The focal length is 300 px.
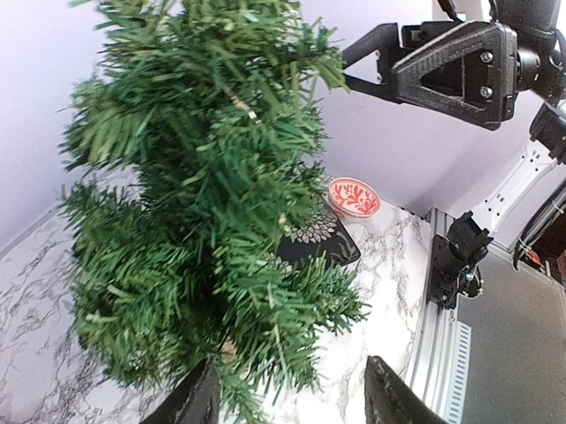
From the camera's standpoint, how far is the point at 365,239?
1.978 ft

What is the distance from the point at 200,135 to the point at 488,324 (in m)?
0.650

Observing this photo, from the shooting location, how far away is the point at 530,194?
59.2 centimetres

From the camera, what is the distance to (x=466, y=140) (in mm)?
614

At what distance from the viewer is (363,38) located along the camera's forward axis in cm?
18.4

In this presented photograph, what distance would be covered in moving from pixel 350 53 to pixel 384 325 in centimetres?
42.6

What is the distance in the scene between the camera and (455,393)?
1.273 feet

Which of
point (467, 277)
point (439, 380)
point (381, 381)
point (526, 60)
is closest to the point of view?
point (381, 381)

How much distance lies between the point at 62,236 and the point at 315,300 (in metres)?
0.500

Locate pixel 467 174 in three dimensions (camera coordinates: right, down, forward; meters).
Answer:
(0.454, -0.110, 0.661)

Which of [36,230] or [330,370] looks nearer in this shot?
[330,370]

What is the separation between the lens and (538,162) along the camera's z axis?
0.380 m

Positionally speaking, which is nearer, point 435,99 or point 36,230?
point 435,99

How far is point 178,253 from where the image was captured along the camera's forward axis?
15.9cm

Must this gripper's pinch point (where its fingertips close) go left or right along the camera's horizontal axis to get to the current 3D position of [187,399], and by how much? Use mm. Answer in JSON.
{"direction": "left", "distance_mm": 28}

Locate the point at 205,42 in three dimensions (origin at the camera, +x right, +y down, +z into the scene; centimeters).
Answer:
(-3.1, -6.6, 9.6)

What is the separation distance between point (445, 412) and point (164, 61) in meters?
0.546

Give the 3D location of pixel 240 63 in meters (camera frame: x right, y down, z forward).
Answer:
(-0.018, -0.058, 0.100)

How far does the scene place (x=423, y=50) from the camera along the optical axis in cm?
12.7

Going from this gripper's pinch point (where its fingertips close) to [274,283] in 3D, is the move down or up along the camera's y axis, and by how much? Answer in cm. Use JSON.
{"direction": "up", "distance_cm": 1.9}

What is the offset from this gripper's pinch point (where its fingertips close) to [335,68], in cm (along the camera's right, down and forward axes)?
(1.7, -11.1, 1.3)

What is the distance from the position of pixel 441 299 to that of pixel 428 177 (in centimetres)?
33.7

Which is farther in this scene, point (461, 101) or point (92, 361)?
point (92, 361)

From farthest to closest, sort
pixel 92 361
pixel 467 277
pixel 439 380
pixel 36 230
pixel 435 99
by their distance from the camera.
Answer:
pixel 467 277 > pixel 36 230 > pixel 439 380 > pixel 92 361 > pixel 435 99

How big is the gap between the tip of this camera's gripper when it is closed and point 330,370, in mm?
352

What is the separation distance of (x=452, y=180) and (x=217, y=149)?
28.92 inches

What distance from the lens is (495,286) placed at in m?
0.581
